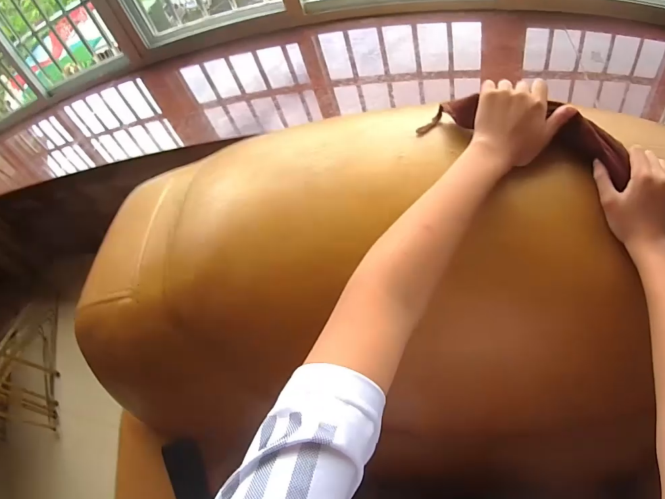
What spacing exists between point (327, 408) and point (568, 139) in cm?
35.6

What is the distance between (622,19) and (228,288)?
1.433 m

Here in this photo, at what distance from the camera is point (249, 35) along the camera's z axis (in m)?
1.381

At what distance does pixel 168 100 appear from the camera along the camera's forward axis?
174.1 centimetres

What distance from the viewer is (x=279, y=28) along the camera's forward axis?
132.1cm

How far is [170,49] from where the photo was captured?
4.786 ft

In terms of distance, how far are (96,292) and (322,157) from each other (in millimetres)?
425

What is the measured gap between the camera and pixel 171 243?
514 millimetres

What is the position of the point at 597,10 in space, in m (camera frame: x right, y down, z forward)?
(0.813, -0.800, 0.983)

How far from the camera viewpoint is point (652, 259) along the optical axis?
28.0 centimetres

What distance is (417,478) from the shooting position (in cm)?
52.7

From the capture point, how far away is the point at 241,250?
1.473ft

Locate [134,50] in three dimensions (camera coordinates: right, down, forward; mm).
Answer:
(-862, -819, 1465)

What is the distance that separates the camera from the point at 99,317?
57.4 centimetres

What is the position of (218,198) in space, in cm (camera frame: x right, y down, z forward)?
(-14.2, -6.3, 50.1)
